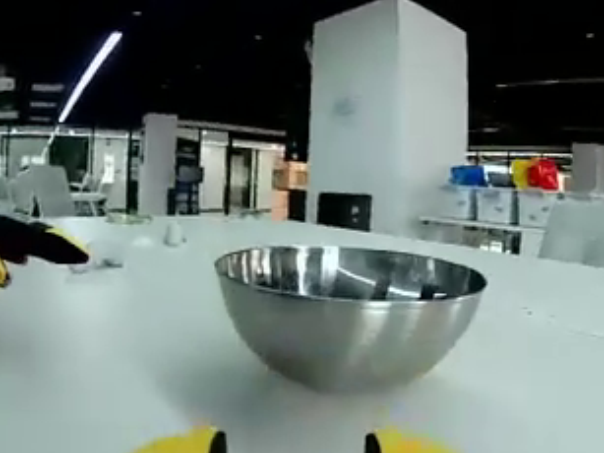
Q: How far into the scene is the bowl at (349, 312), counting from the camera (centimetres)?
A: 21.3
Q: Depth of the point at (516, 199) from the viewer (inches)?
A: 94.1
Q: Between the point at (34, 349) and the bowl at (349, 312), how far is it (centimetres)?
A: 29.1
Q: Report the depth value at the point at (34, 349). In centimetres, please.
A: 30.8
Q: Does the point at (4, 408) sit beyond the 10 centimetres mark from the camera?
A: Yes
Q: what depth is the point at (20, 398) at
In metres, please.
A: 0.224
